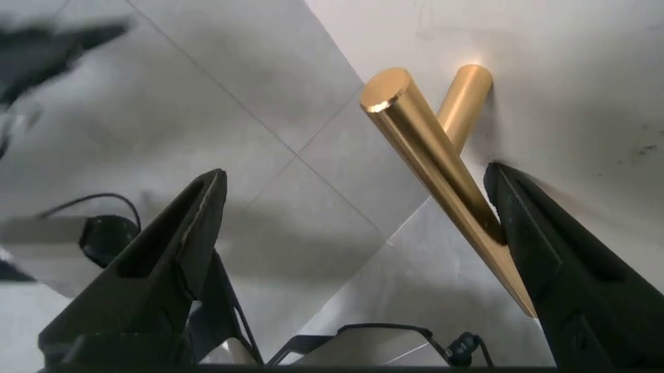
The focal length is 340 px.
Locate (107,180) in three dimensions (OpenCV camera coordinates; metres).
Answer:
(-0.374, -0.005, 0.569)

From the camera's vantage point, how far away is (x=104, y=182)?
57.0 centimetres

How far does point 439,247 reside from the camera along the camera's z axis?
782mm

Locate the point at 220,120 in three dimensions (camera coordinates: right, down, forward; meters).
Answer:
(-0.187, -0.107, 0.578)

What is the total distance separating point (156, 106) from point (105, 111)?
71 millimetres

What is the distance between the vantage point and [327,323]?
883 mm

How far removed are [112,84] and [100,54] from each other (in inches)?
1.67

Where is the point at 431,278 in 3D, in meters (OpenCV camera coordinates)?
(0.222, 0.209, 0.758)

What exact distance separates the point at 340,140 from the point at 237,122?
204 millimetres

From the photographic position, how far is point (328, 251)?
2.770 ft

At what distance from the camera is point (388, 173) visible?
0.776 meters

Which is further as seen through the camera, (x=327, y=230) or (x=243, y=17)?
(x=327, y=230)

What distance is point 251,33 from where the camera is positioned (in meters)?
0.520

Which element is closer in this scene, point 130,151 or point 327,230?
point 130,151

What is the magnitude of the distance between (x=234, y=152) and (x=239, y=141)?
23mm

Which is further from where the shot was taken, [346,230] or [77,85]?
[346,230]

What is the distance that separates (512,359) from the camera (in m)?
0.602

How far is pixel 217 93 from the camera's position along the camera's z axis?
0.552m

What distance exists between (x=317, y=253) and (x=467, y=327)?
36.2cm

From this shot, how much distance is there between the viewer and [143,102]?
52.4cm

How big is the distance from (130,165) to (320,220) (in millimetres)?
391
